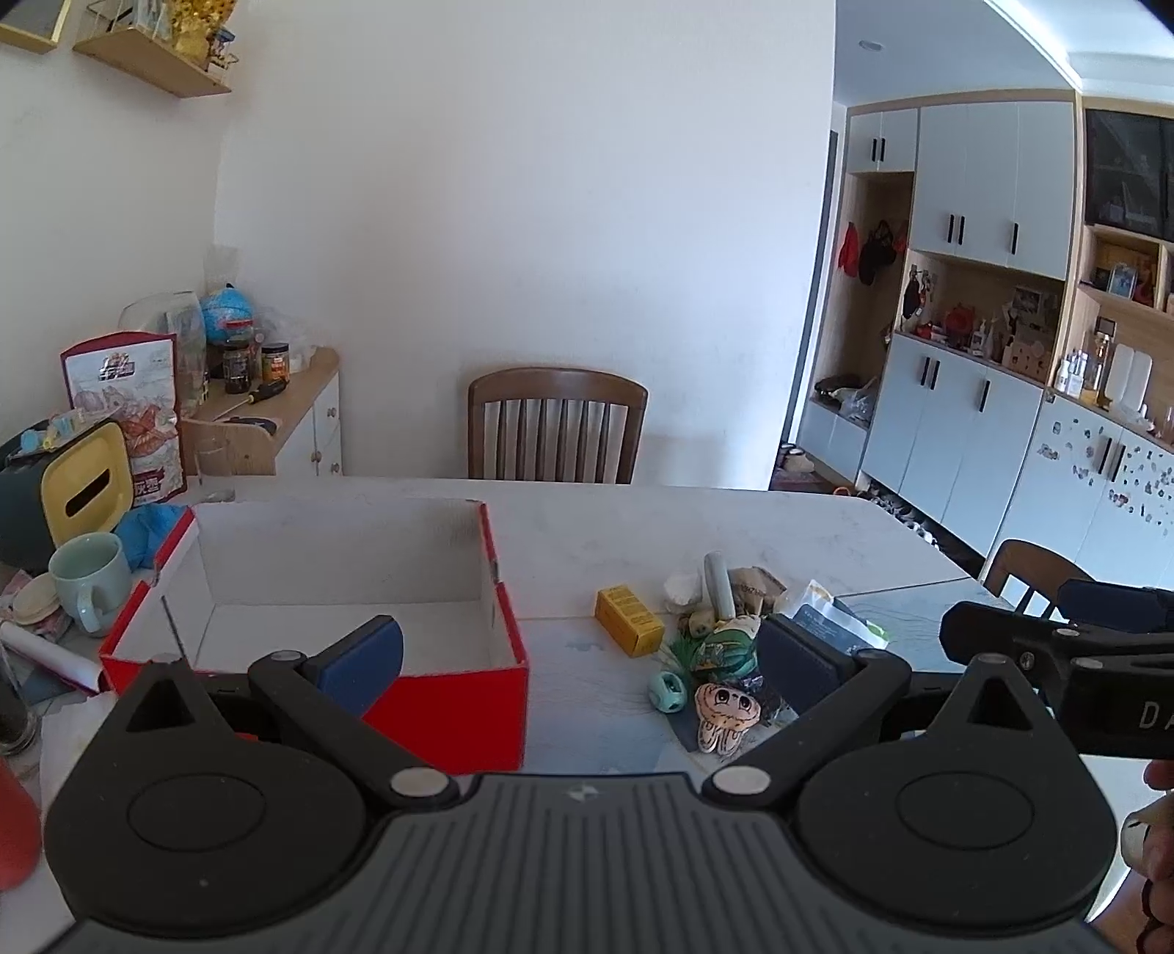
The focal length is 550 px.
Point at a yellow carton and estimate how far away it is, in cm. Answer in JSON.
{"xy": [621, 614], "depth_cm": 48.6}
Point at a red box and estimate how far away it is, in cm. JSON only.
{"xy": [250, 581], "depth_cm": 44.7}
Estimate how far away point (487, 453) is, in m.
1.359
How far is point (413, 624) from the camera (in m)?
0.477
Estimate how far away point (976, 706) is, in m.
0.068
